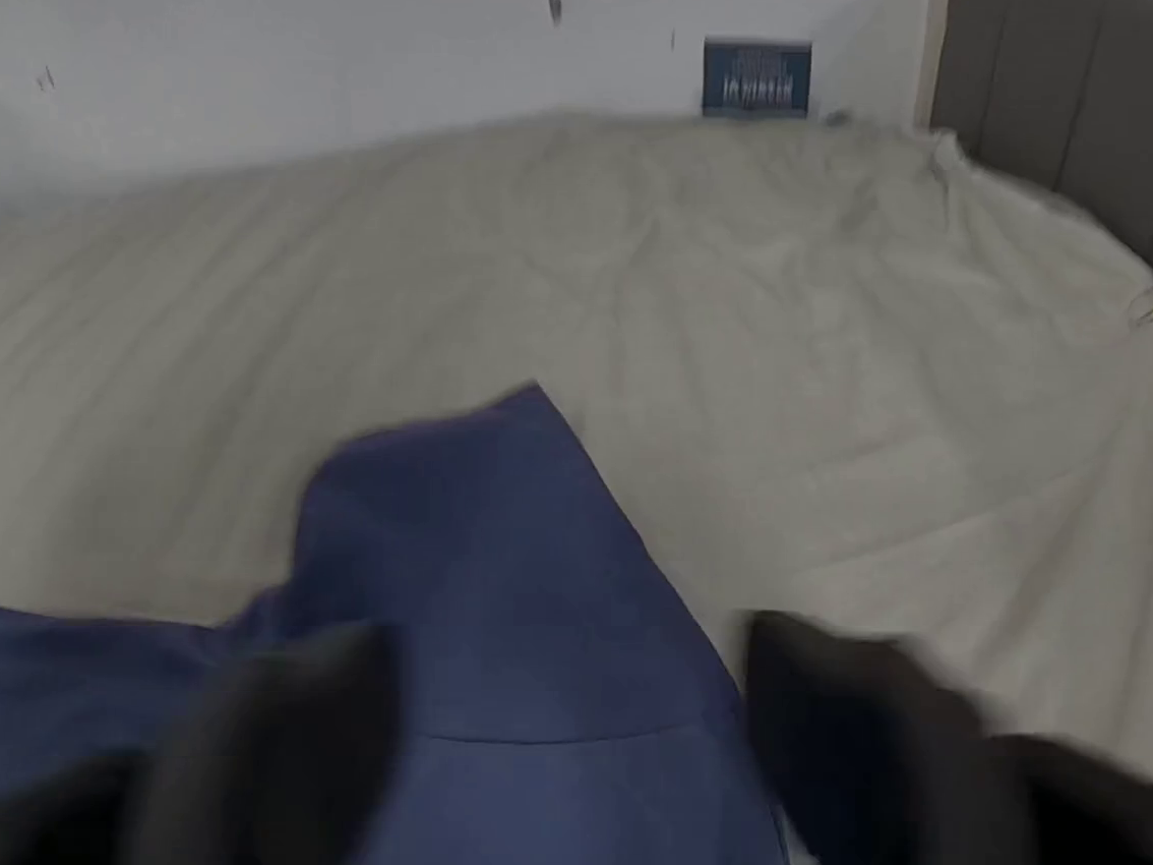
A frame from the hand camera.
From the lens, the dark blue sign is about 0.81 m away.
